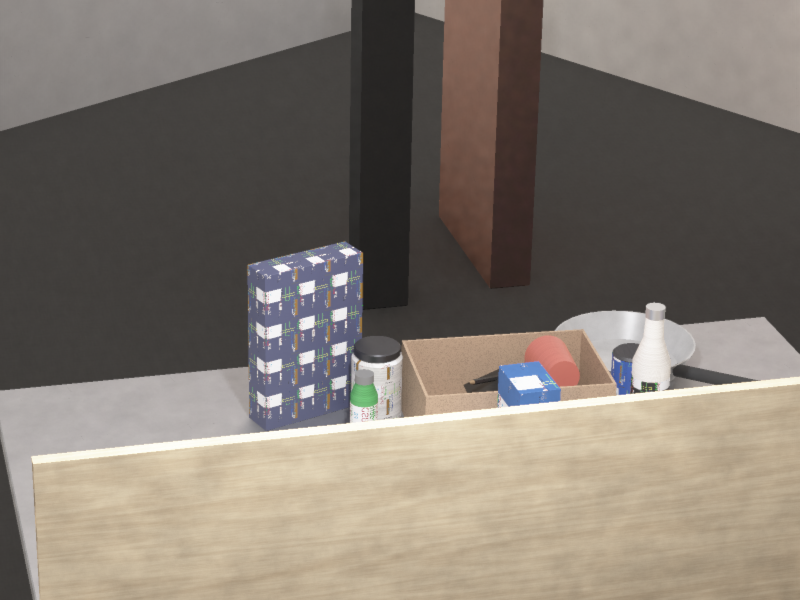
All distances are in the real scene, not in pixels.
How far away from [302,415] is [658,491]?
767 millimetres

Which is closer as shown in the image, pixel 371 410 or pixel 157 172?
pixel 371 410

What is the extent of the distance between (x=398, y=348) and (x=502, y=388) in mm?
225

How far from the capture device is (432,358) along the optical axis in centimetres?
357.9

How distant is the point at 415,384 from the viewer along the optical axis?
346.4 centimetres

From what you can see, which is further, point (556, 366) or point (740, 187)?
point (740, 187)

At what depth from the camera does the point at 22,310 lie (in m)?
5.64

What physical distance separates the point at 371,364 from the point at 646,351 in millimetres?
431

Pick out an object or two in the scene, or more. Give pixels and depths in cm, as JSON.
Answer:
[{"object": "bottle", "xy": [363, 398], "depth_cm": 345.0}, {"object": "box", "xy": [303, 333], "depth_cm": 349.7}]

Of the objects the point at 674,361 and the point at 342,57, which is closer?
the point at 674,361

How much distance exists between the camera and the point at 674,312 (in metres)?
5.71

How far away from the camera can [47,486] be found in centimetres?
274.5

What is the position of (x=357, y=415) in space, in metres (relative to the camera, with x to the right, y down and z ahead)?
(-0.066, 0.180, 3.463)

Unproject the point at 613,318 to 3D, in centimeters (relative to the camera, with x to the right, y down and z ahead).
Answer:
(37.0, 3.2, 385.4)

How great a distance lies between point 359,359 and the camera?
3.51 m

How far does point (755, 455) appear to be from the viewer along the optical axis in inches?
117.98

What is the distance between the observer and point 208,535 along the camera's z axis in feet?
9.29

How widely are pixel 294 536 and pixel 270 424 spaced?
26.50 inches
